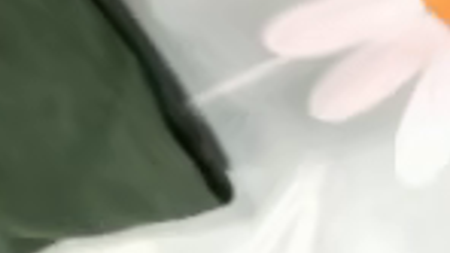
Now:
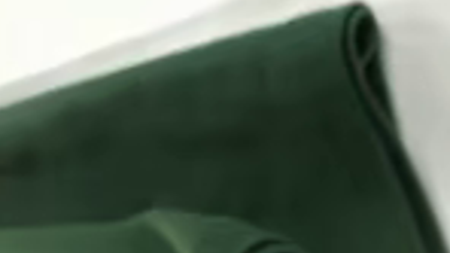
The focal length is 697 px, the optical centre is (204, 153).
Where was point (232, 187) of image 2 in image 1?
out of view
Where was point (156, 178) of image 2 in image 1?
out of view
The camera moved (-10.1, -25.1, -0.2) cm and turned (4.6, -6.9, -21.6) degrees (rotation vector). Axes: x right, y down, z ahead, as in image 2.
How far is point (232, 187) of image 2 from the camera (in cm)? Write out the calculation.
In image 1: out of view, so can't triangulate
Depth ≈ 22.1 cm
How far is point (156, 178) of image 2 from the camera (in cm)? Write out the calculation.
In image 1: out of view, so can't triangulate
Depth ≈ 23.9 cm
